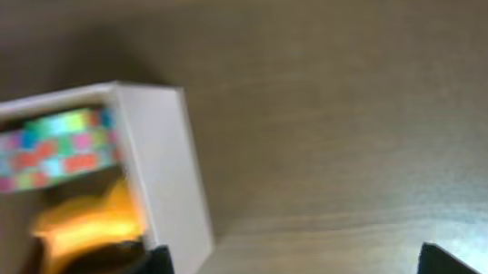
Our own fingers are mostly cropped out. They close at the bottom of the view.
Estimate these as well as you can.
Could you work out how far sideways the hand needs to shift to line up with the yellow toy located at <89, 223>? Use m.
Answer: Estimate: 0.197 m left.
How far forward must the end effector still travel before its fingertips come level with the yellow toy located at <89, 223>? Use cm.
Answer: 16.0 cm in the pointing direction.
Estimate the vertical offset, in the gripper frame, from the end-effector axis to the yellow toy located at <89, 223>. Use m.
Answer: You'd move 0.111 m down.
